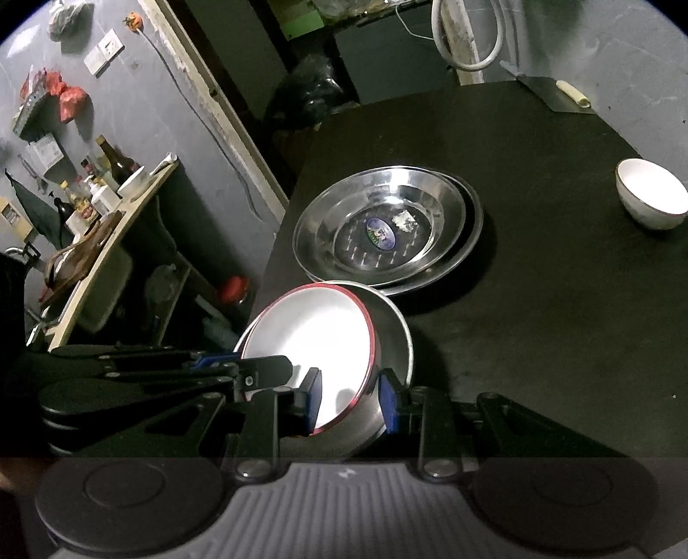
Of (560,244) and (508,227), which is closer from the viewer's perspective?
(560,244)

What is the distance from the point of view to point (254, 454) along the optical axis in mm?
60

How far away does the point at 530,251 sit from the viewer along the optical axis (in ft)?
0.780

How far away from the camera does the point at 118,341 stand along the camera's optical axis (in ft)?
2.864

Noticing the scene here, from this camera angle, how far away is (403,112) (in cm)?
48.1

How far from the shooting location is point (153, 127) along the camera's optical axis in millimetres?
805

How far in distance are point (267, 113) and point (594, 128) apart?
175.4 cm

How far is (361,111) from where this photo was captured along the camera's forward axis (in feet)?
1.791

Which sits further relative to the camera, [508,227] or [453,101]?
[453,101]

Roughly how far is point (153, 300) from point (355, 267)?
1.102 metres

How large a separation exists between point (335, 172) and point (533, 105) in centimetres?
34.1

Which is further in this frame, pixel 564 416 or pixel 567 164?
pixel 567 164

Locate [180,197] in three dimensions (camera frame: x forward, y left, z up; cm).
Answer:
(103.9, 63.0, 37.8)

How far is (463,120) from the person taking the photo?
404 millimetres

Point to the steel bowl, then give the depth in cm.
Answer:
[394, 340], 16.4 cm

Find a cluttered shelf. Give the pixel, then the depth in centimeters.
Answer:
[99, 207], 90.5 centimeters

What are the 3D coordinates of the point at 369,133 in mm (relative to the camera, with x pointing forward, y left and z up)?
(471, -34, 269)

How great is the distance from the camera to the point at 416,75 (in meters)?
0.965

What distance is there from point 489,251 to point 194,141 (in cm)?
99.2
